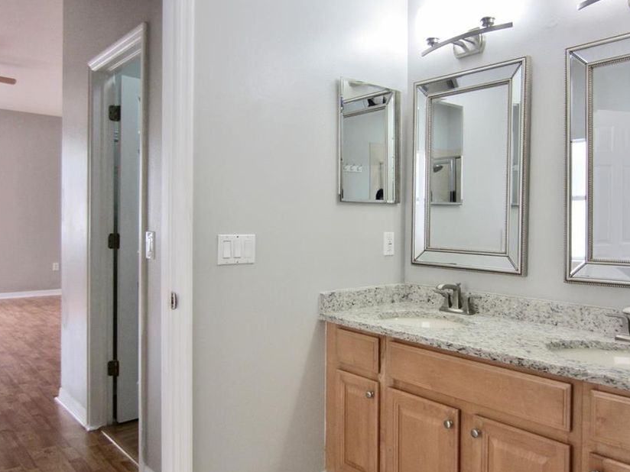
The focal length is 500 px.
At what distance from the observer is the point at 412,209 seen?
8.09ft

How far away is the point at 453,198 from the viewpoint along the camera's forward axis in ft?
7.49

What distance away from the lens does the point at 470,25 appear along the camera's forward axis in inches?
85.1

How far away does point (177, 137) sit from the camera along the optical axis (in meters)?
1.78

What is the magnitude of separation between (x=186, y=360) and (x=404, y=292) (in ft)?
3.76

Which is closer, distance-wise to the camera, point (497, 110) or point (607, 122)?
point (607, 122)

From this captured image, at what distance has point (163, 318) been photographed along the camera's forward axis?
183cm

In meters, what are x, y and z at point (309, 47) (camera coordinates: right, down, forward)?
(-0.02, -0.81, 2.15)

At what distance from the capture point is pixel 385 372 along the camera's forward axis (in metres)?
1.94

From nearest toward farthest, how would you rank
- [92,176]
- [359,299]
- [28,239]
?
1. [359,299]
2. [92,176]
3. [28,239]

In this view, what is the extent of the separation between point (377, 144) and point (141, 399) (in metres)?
1.61

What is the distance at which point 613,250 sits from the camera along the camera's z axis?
1.73 meters

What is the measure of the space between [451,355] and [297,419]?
80 cm

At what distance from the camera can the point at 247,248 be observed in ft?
6.45

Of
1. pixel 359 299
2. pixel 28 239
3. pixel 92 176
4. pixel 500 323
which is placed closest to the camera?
pixel 500 323

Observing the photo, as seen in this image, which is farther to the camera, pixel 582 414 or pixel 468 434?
pixel 468 434

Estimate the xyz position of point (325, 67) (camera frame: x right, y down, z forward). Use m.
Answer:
(0.05, -0.74, 2.20)

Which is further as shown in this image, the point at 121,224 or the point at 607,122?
the point at 121,224

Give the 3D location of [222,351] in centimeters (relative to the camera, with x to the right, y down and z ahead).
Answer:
(-35, 44, 192)

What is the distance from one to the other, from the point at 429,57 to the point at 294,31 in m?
0.70

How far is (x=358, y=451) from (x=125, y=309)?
1.67m

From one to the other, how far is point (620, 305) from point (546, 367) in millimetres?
542

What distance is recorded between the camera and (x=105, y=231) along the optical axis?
2949 millimetres
